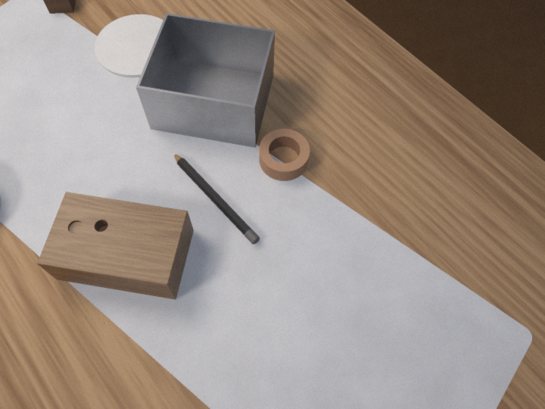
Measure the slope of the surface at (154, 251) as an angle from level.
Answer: About 0 deg.
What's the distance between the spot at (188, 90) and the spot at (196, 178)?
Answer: About 12 cm.
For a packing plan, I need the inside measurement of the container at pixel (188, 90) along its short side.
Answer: About 9 cm.
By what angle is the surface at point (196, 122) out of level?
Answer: About 90 deg.
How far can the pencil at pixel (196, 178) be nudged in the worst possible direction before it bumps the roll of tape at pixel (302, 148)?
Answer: About 5 cm.
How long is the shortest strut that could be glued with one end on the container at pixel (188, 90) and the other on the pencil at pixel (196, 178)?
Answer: About 3 cm.
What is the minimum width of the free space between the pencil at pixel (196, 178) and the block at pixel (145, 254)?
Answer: About 3 cm.
